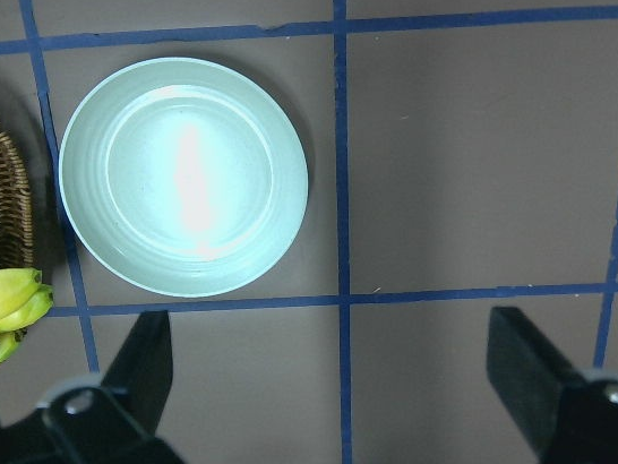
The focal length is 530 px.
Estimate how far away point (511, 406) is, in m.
0.13
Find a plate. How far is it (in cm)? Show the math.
Position in the image: (182, 178)
Opposite edges: (59, 177), (307, 177)
Size in pixels = 307 - 59 = 248 px
True size ≈ 19.4 cm
Depth = focal length · true size / size in pixels = 530 · 19.4 / 248 = 41.5 cm
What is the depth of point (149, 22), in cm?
40.4
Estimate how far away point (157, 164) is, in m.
0.43
